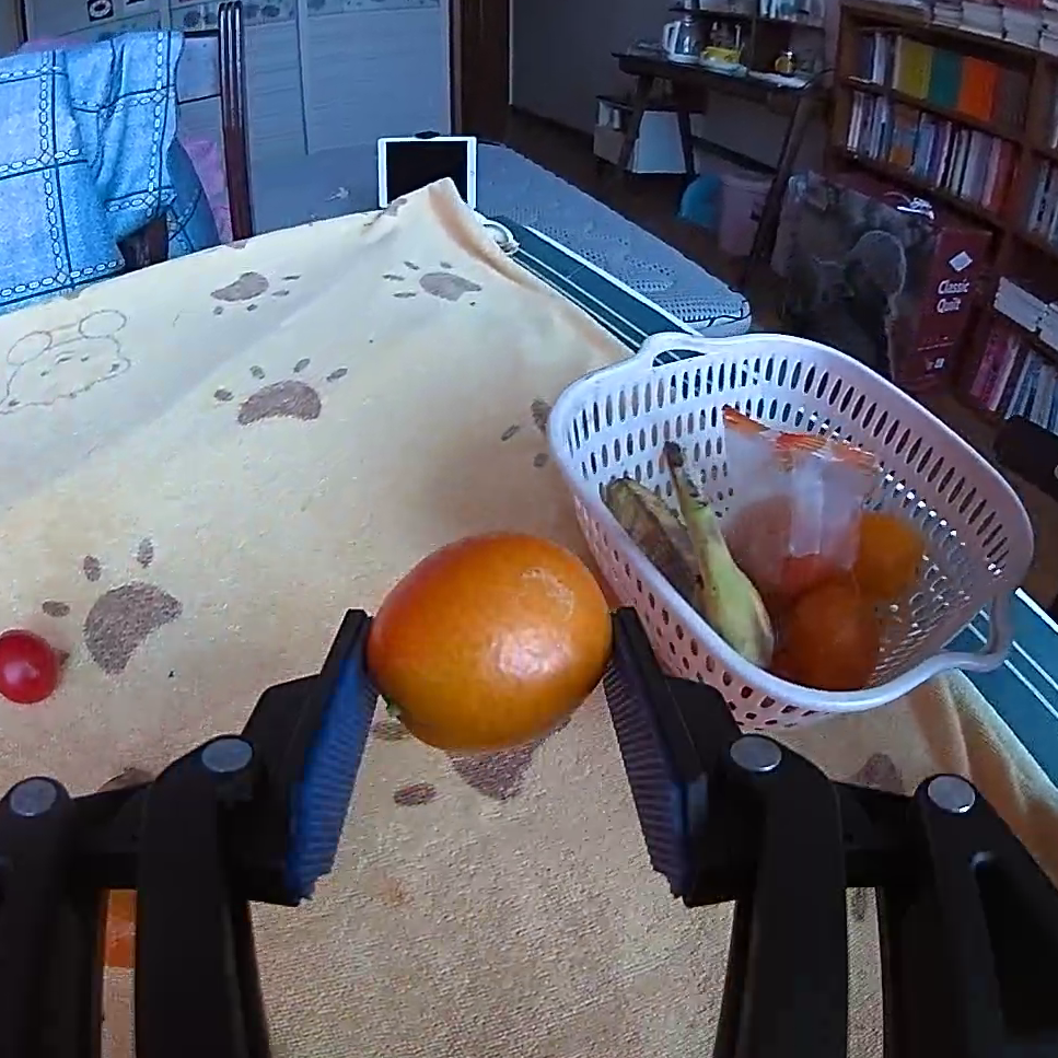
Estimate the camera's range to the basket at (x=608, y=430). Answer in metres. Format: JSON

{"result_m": 0.271}

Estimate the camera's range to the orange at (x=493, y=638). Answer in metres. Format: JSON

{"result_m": 0.098}

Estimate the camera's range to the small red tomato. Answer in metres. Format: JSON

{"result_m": 0.201}

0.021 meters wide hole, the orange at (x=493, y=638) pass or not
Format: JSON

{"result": false}

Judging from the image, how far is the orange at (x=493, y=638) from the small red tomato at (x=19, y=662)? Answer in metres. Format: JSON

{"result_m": 0.213}

